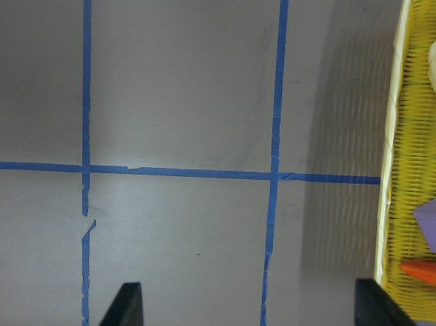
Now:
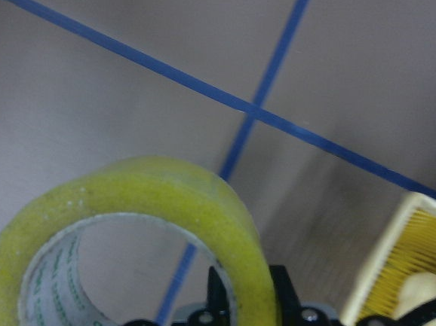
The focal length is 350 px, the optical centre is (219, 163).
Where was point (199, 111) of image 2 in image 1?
out of view
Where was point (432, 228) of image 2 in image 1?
[431, 0]
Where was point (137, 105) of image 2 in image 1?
[205, 11]
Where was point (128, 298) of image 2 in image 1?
[249, 142]
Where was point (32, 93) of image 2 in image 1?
[136, 33]
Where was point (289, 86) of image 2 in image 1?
out of view
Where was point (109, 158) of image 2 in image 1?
[201, 54]
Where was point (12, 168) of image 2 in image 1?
[143, 87]
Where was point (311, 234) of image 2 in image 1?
[353, 49]
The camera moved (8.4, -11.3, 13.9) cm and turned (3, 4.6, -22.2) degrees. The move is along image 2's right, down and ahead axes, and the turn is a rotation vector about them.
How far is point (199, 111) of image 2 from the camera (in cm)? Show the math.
Same point in image 1: out of view, so can't triangulate
Depth by eye ≈ 29.6 cm
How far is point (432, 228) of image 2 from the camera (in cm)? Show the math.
Same point in image 1: (431, 0)
Lens distortion: small
Corrected for the turn = (431, 0) rotated by (-3, -4.6, 22.2) degrees = (431, 109)
Shift in y = 109 − 228 = -119 px
Pixels from centre = 109 − 163 = -54 px
Depth = (focal length × move down − pixels from centre × move ahead) ÷ shift = (350 × (-11.3) − (-54) × 13.9) ÷ (-119) = (-3955 − (-750.6)) ÷ (-119) = -3204.4 ÷ (-119) = 26.9 cm
